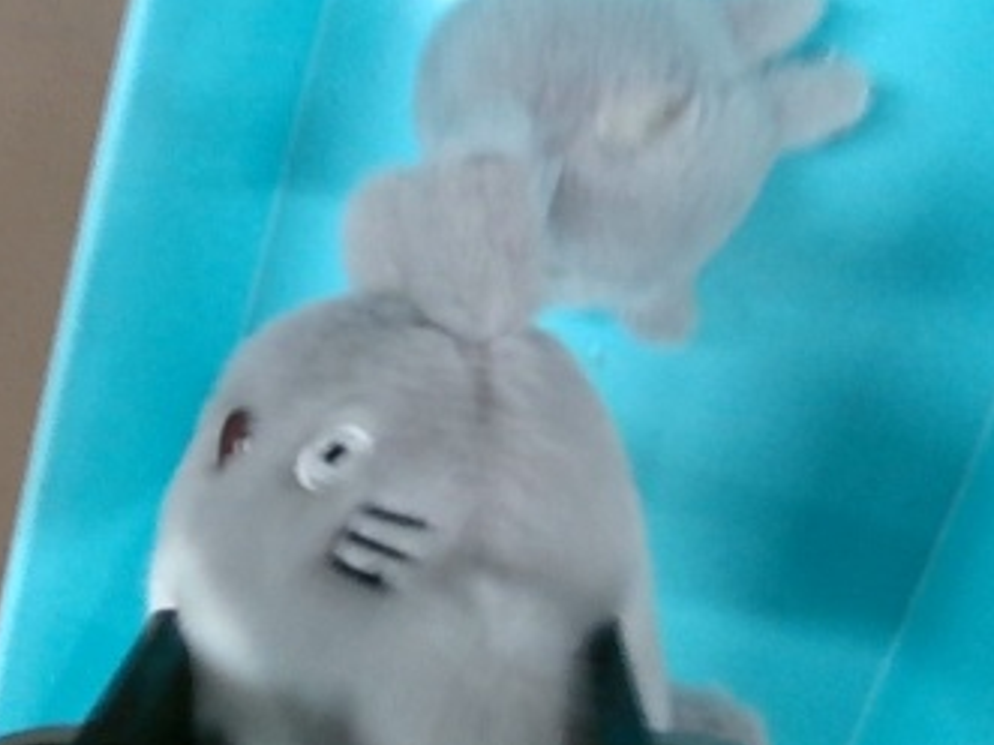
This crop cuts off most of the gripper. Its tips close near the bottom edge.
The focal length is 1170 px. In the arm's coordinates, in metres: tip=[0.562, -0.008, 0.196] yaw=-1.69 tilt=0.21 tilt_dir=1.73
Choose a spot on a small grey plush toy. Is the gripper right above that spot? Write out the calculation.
Small grey plush toy: pixel (641, 88)
Where the gripper would land: (380, 714)
Error right in the picture ≈ 0.032 m
Error up in the picture ≈ 0.087 m
Picture right, in the arm's axes = (cos(yaw), sin(yaw)) = (cos(-1.69), sin(-1.69)) = (-0.119, -0.993)
Picture up, in the arm's axes = (-sin(yaw), cos(yaw)) = (0.993, -0.119)
Move = error right × picture right + error up × picture up = 0.032 × (-0.119, -0.993) + 0.087 × (0.993, -0.119) = (0.083, -0.042) m
Target = tip + move = (0.562, -0.008) + (0.083, -0.042) = (0.645, -0.050) m
Distance to move = √(0.083² + (-0.042)²) = 0.093 m
Lined up (within 0.02 m)? 0.093 ≥ 0.02, so no
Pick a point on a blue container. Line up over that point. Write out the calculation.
Blue container: pixel (935, 443)
Where the gripper would land: (380, 714)
Error right in the picture ≈ 0.112 m
Error up in the picture ≈ -0.013 m, after correcting for the viewing angle (in raw pixels, the point is above the landing spot)
Picture right, in the arm's axes = (cos(yaw), sin(yaw)) = (cos(-1.69), sin(-1.69)) = (-0.119, -0.993)
Picture up, in the arm's axes = (-sin(yaw), cos(yaw)) = (0.993, -0.119)
Move = error right × picture right + error up × picture up = 0.112 × (-0.119, -0.993) + (-0.013) × (0.993, -0.119) = (-0.026, -0.110) m
Target = tip + move = (0.562, -0.008) + (-0.026, -0.110) = (0.536, -0.118) m
Distance to move = √((-0.026)² + (-0.110)²) = 0.113 m
Already lined up (within 0.02 m)? 0.113 ≥ 0.02, so no
